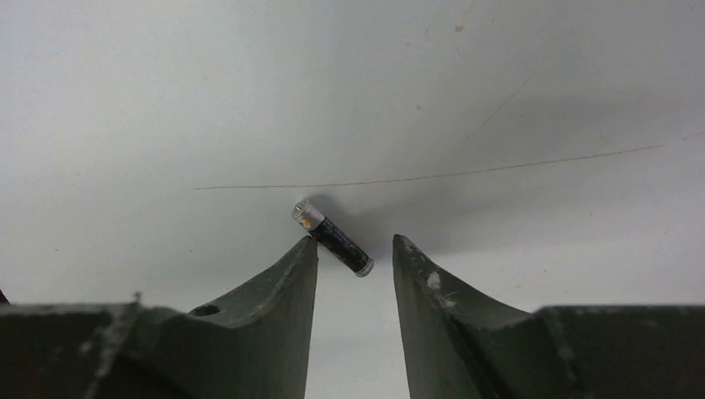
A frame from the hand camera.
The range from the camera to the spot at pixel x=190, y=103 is 12.3 centimetres.
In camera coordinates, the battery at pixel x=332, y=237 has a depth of 14.5 centimetres.
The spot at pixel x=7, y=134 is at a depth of 12.3 centimetres.
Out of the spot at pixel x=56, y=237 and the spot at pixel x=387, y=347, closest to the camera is the spot at pixel x=56, y=237.
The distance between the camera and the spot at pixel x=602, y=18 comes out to 12.0 centimetres.
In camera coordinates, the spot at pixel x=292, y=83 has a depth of 12.2 centimetres.
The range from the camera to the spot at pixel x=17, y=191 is 13.3 centimetres.
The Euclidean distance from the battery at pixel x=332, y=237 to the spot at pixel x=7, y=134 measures 12.0 centimetres.
